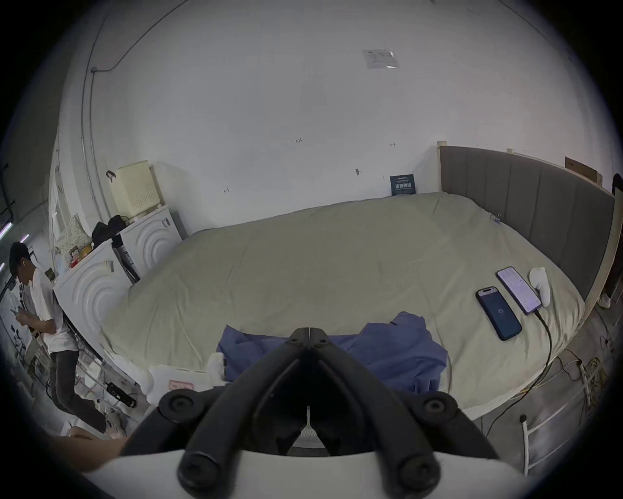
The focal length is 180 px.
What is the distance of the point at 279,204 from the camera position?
129.9 centimetres

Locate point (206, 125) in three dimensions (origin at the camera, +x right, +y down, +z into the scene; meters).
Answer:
(-0.790, -0.938, 1.038)

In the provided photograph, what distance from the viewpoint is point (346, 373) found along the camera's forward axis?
0.062m

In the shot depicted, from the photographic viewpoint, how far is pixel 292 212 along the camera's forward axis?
3.967ft

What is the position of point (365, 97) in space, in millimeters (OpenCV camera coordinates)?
(341, -961, 872)

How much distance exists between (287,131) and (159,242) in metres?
1.285

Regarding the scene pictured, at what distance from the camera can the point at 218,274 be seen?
680 mm

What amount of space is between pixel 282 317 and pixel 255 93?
1.353 metres

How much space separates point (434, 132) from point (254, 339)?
1.476m

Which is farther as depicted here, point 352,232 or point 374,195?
point 374,195

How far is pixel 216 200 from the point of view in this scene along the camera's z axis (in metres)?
1.341

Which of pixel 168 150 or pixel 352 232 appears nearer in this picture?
pixel 352 232

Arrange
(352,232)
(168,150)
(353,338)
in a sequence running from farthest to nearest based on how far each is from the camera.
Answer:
(168,150) > (352,232) > (353,338)

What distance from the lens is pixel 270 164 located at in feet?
3.818

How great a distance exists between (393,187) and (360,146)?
0.363 meters

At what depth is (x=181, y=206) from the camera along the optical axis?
4.606ft

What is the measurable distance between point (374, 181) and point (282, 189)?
0.644 m

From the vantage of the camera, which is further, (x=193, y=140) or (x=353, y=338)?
(x=193, y=140)

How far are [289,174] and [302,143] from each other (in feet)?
0.772

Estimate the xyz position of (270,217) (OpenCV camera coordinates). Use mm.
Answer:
(-283, -225, 1249)

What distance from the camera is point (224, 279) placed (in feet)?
2.073

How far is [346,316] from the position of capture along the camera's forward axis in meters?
0.392

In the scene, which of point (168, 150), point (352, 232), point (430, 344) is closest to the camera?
point (430, 344)
